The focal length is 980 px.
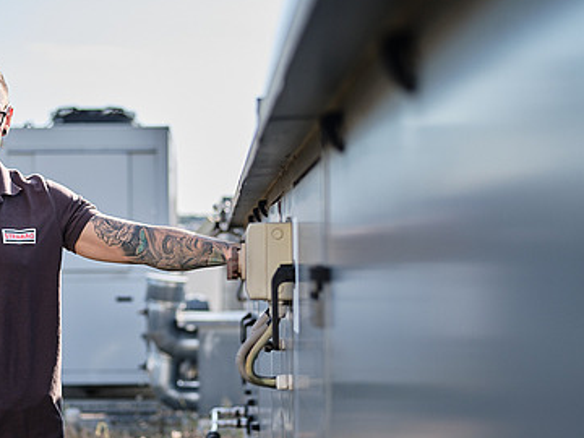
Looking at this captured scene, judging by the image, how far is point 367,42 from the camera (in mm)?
1265

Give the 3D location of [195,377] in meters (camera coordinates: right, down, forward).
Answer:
(-1.18, 1.94, 11.88)

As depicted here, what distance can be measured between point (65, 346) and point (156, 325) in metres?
1.00

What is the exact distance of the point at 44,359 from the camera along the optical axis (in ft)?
10.5

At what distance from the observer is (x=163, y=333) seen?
9.85 metres

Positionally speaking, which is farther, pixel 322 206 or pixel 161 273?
pixel 161 273

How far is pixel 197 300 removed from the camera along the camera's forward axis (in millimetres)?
14210

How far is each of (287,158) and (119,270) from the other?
7807 mm

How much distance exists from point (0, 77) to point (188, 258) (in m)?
0.92

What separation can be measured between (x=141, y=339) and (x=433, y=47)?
9179mm

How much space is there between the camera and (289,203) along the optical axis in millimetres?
2615

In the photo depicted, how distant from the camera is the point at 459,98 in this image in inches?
37.5

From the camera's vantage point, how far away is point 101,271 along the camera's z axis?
1005 centimetres

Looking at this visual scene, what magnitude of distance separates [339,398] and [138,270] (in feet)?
27.7

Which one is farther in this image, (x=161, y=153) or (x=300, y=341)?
(x=161, y=153)

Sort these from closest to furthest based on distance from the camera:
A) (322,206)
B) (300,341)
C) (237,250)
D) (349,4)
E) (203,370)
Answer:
(349,4) < (322,206) < (300,341) < (237,250) < (203,370)

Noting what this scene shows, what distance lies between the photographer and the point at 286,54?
4.64 ft

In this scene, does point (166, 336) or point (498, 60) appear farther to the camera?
point (166, 336)

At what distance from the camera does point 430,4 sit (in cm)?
106

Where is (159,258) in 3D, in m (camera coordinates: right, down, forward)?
(-0.46, 0.14, 3.34)

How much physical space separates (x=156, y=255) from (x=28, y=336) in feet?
1.69

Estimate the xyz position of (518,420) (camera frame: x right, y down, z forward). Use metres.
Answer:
(0.19, 0.17, 0.83)

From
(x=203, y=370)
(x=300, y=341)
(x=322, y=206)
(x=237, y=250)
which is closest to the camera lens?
(x=322, y=206)
